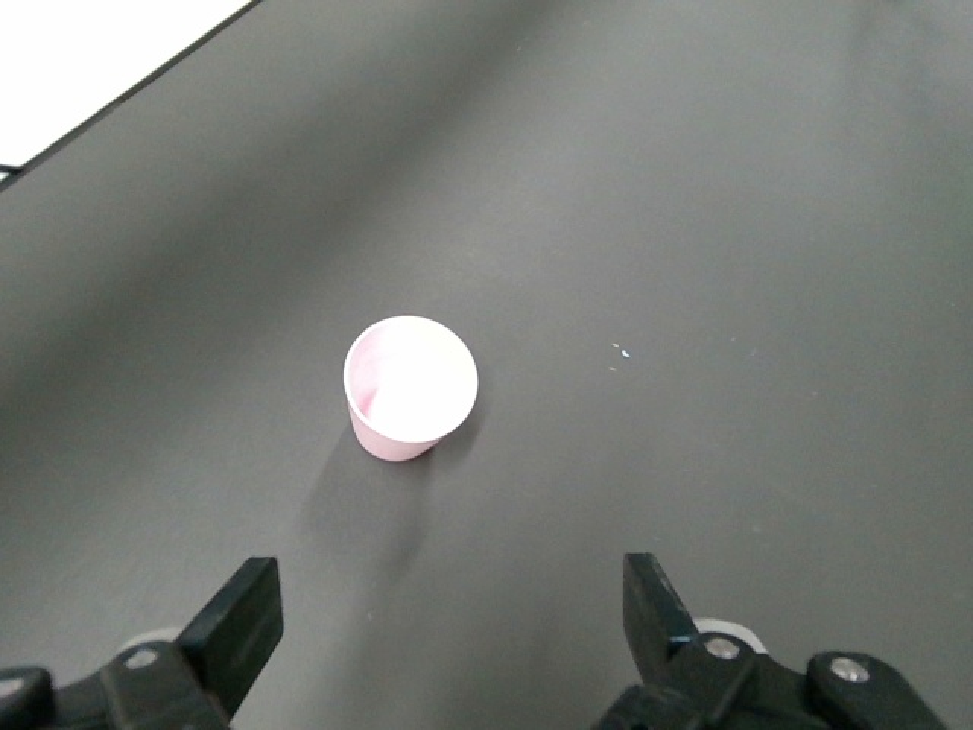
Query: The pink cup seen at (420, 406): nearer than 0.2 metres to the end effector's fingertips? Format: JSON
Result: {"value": false}
